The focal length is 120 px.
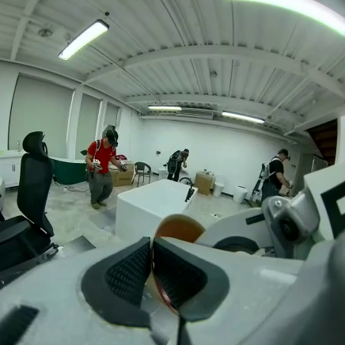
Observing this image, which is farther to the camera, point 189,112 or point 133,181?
point 189,112

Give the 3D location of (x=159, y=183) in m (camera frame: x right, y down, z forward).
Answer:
(-0.238, 0.197, 2.182)

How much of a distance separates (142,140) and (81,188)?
3599 mm

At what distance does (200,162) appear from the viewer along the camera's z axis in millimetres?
4633

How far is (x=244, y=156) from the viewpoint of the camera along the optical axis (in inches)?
161.37

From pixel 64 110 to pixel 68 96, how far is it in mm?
424

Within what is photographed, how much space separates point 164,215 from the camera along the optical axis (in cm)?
111.6

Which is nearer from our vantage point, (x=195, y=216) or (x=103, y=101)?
(x=195, y=216)

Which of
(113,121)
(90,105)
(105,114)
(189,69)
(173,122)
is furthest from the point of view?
(173,122)

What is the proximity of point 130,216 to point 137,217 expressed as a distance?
0.089 meters

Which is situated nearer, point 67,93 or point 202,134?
point 67,93

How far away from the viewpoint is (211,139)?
4.416 m

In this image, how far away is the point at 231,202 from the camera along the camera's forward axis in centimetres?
371.4

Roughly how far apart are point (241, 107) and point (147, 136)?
12.429ft

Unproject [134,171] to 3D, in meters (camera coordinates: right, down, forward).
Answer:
(-1.085, -0.017, 3.264)

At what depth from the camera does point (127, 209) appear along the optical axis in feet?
3.985

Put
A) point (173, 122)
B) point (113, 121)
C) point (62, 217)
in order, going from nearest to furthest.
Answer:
point (62, 217) → point (113, 121) → point (173, 122)

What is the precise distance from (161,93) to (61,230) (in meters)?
4.159

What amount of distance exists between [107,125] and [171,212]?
406.4cm

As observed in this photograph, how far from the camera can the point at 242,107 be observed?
2836mm

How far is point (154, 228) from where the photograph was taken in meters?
1.109

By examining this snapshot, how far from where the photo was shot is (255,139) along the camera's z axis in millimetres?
3920

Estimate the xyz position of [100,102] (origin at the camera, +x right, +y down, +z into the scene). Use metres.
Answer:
(-2.283, -2.392, 3.208)
